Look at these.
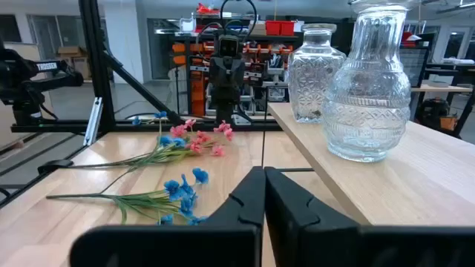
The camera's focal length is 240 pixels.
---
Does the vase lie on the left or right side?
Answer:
right
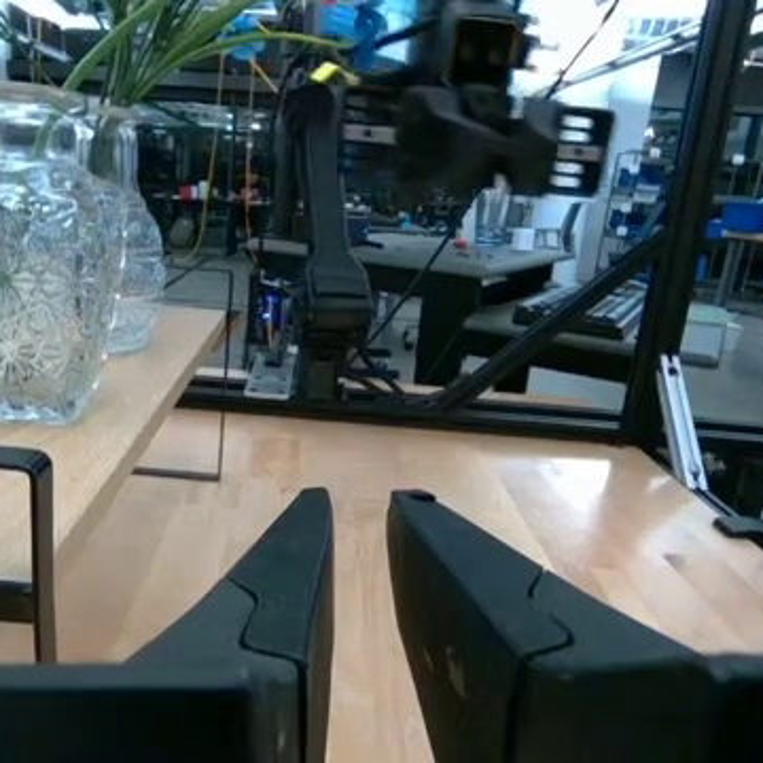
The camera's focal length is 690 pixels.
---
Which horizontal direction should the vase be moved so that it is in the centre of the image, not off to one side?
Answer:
right
